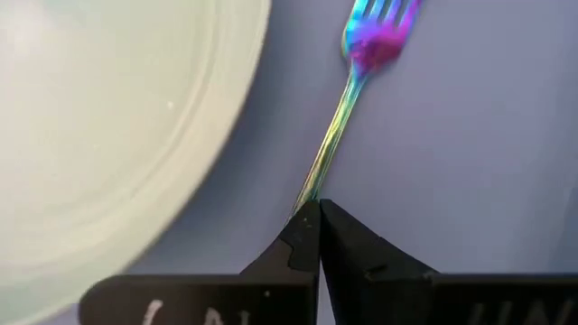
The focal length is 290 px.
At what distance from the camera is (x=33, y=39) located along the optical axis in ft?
0.452

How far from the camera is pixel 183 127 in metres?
0.124

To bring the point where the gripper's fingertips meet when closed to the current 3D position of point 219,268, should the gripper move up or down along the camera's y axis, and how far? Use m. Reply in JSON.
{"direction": "down", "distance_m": 0.024}

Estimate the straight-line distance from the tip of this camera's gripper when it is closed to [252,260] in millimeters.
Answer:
35

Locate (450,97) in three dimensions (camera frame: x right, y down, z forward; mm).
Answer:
(64, -27, 118)

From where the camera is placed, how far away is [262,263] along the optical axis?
0.201ft

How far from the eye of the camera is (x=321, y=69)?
124 millimetres

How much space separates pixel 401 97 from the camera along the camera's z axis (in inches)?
4.72

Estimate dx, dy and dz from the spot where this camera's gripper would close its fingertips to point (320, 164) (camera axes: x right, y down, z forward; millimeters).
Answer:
(2, -19, 10)

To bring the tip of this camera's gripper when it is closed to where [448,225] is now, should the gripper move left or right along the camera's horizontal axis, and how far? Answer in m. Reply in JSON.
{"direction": "right", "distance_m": 0.051}

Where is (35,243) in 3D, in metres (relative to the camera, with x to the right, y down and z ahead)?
(-0.113, 0.035, 0.128)

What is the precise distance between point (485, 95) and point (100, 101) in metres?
0.163

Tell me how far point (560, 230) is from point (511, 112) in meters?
0.048

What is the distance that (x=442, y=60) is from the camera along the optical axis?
0.391 feet

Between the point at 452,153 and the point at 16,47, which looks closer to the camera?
the point at 452,153

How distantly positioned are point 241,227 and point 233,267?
17 millimetres

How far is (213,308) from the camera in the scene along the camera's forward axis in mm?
36

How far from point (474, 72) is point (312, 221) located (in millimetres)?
93

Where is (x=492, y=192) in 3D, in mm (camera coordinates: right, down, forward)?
(78, 11, 113)

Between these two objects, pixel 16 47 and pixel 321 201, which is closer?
pixel 321 201

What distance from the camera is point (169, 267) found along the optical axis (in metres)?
0.124

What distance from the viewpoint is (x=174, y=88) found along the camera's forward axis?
124mm

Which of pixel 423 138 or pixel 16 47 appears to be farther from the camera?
pixel 16 47

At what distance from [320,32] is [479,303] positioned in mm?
117

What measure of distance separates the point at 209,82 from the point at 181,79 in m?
0.013
